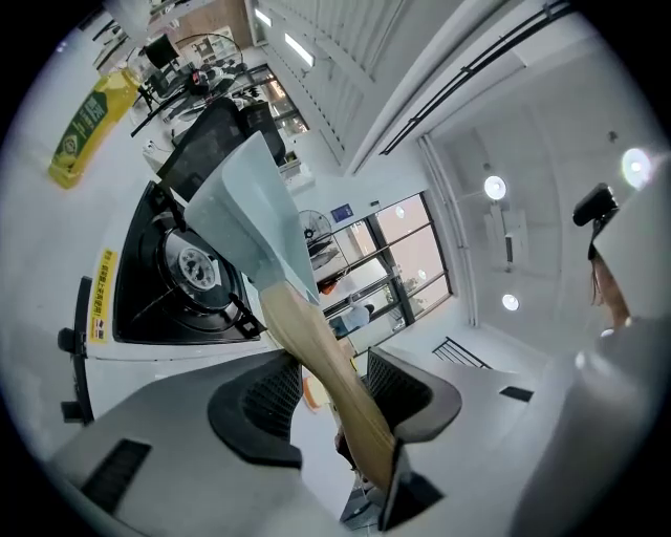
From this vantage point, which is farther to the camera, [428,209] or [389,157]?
[428,209]

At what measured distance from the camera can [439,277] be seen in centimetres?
460.3

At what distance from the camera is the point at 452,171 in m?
3.52

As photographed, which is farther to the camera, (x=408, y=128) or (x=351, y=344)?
(x=351, y=344)

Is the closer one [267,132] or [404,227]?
[267,132]

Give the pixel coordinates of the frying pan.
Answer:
(245, 210)

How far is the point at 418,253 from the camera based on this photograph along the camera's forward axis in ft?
14.25

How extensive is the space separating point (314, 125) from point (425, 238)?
431.8 cm

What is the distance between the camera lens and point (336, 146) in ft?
10.47

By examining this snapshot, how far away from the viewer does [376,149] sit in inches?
90.85

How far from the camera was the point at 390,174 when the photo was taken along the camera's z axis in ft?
11.77

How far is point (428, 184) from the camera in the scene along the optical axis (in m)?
3.82

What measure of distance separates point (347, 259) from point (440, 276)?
323.1 centimetres

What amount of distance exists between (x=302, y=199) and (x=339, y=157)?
1.34 meters

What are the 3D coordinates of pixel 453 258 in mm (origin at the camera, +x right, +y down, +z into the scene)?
(3597, -314, 4179)

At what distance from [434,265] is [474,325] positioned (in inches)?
114.84

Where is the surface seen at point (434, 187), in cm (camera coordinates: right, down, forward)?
(282.7, -233.3, 379.7)

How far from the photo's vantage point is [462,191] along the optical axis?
3648 millimetres
